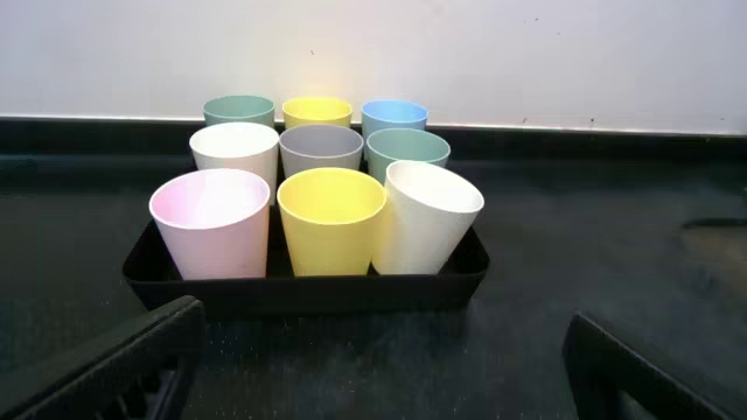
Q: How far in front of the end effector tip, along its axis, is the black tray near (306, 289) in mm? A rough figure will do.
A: Something like 136 millimetres.
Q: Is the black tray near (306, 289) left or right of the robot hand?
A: Left!
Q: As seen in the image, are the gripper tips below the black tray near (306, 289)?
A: Yes.
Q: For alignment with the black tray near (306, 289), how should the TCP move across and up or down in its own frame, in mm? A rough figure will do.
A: Move the gripper 50 millimetres left and 92 millimetres down.
